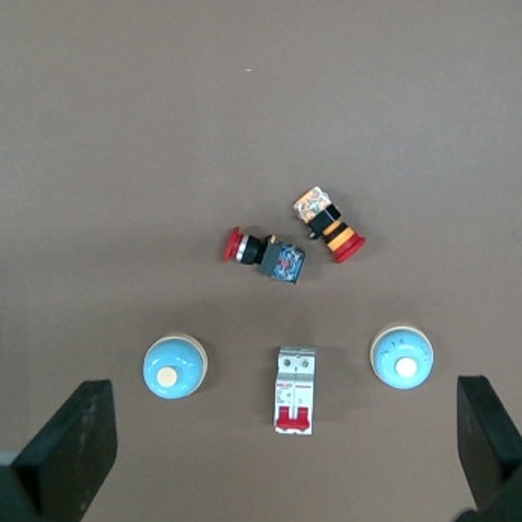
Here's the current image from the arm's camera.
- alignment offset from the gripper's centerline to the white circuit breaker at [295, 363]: 0.01 m to the left and 0.17 m down
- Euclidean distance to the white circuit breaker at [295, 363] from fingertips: 0.42 m
